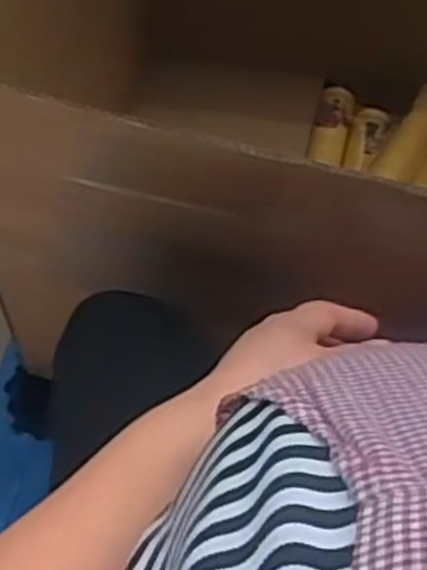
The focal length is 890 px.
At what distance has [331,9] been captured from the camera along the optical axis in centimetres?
144.2

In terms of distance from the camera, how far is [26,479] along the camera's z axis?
48.45 inches

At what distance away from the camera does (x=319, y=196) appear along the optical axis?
0.812 metres

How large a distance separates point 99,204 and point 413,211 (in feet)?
0.954

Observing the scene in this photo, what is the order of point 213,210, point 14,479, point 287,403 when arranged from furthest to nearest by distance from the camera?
point 14,479
point 213,210
point 287,403

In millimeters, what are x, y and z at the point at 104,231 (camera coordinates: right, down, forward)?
(-107, -52, 880)

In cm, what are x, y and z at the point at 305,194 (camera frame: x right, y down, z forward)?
(8.3, -8.2, 81.2)

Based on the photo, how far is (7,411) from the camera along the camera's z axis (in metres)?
1.267

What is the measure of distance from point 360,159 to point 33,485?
0.706 m

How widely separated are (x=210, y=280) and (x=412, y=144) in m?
0.607

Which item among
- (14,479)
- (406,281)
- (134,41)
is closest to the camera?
(406,281)

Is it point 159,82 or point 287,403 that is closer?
point 287,403

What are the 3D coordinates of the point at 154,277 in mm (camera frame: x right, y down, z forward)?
(-61, -8, 933)

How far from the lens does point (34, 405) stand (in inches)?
50.38

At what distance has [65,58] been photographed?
1.524 metres

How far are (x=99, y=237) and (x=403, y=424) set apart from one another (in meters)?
0.643

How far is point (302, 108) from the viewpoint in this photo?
5.384ft

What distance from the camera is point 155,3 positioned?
4.637 ft

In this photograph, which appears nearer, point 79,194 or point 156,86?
point 79,194

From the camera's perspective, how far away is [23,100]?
0.735 metres

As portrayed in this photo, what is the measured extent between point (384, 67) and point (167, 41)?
392mm

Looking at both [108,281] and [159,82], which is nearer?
[108,281]

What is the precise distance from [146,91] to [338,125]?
14.24 inches
